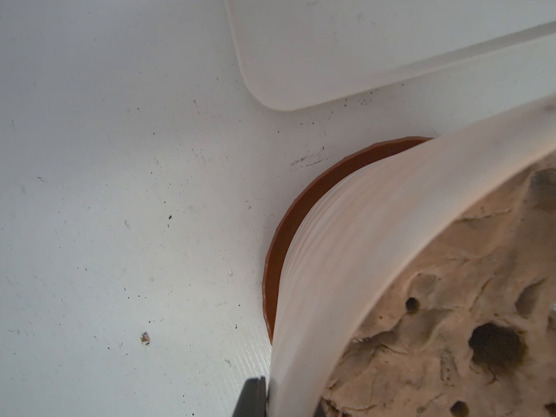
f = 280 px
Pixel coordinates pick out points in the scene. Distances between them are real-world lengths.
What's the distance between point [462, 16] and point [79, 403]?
412 millimetres
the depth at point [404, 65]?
203 millimetres
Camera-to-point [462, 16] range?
203 millimetres
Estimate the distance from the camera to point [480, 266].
105 millimetres
